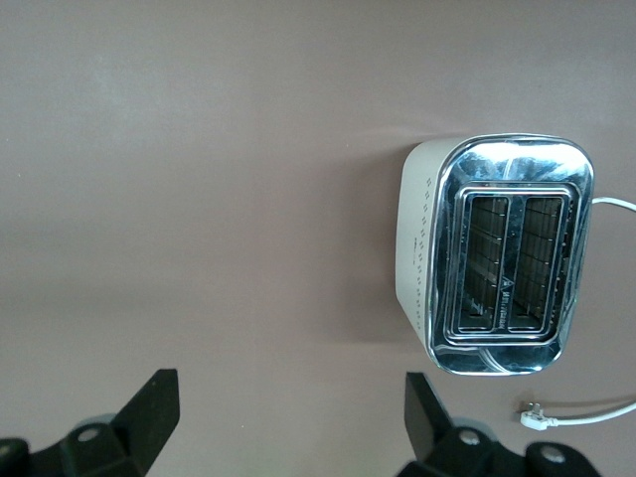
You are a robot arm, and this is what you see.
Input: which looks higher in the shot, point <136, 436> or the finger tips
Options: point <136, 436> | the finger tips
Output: the finger tips
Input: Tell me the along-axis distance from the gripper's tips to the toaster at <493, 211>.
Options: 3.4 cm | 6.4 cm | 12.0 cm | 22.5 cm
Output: 22.5 cm
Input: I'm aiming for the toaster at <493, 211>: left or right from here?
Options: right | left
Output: right
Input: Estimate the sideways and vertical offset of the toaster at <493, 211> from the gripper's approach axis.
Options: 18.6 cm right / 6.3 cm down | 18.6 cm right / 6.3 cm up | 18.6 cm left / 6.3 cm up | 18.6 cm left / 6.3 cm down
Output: 18.6 cm right / 6.3 cm up
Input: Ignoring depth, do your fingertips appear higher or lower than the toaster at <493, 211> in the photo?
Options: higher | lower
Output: lower
